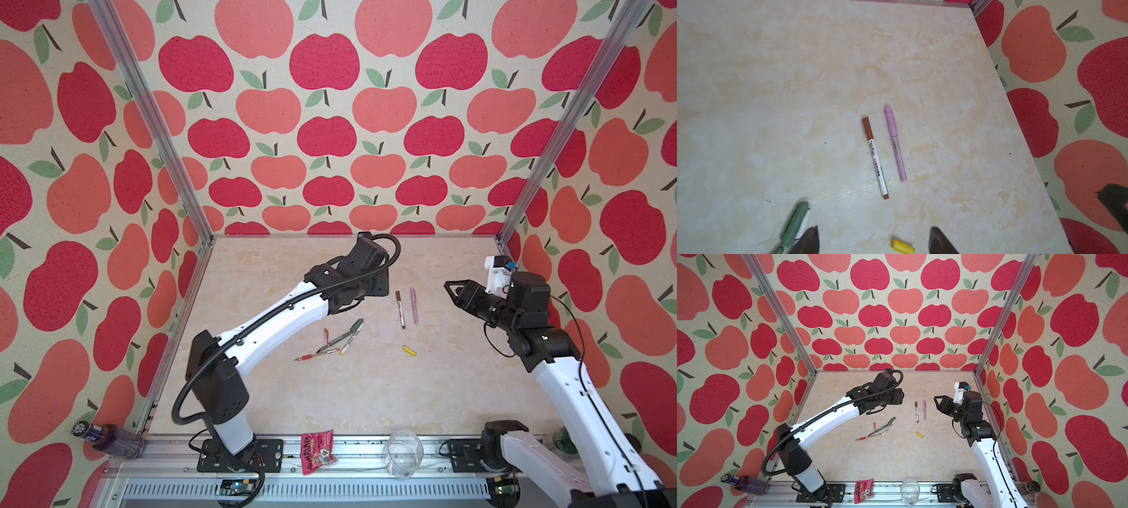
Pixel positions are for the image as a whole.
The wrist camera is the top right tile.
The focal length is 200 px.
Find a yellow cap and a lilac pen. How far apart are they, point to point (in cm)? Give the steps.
Yellow cap: pixel (902, 247), depth ≈ 32.4 cm
Lilac pen: pixel (895, 143), depth ≈ 37.6 cm
Offset across the image ≈ 15.2 cm
Depth offset = 37.6 − 32.4 = 5.2 cm
Straight-line distance = √(offset across the image² + depth offset²) = √(15.2² + 5.2²) = 16.1 cm
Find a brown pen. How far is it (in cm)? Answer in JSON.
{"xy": [875, 158], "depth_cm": 35.7}
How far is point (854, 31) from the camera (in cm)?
43.5
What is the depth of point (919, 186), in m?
0.376
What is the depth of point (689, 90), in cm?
30.1
